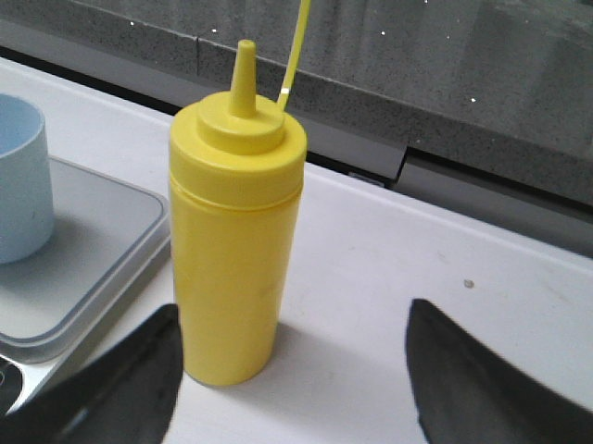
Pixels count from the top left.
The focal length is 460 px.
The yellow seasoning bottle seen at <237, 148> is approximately 5.6 cm in width.
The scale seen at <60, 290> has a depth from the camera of 27.2 cm.
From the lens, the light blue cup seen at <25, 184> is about 25.6 cm away.
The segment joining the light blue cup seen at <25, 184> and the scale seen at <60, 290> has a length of 6.5 cm.
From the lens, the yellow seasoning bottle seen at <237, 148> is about 18.1 cm away.
